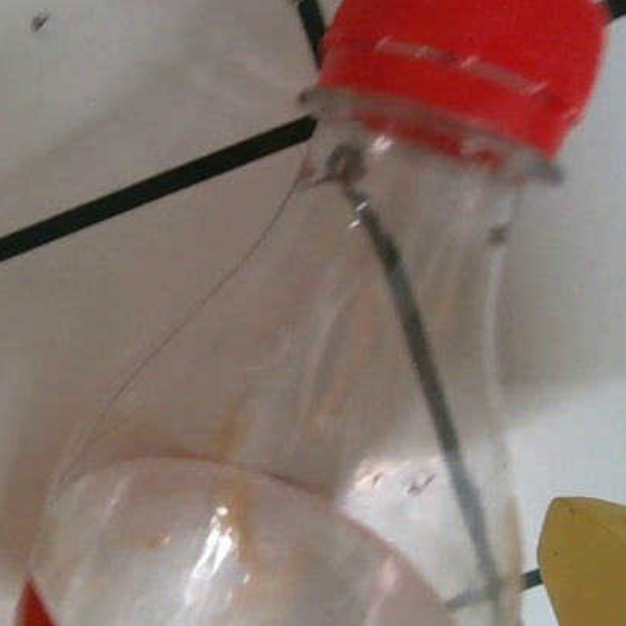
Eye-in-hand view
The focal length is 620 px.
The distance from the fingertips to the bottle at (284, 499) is 0.6 inches.
